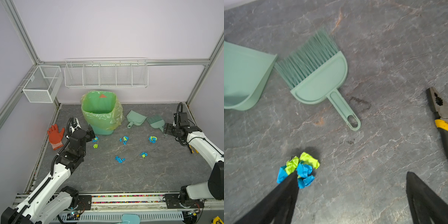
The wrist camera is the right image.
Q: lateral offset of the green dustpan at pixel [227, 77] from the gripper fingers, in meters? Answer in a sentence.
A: The lateral move that lines the hand up with the green dustpan at pixel [227, 77] is 0.261 m to the left.
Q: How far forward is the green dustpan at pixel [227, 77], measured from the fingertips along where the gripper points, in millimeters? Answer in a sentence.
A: The forward offset of the green dustpan at pixel [227, 77] from the gripper's fingertips along the gripper's axis is 205 mm.
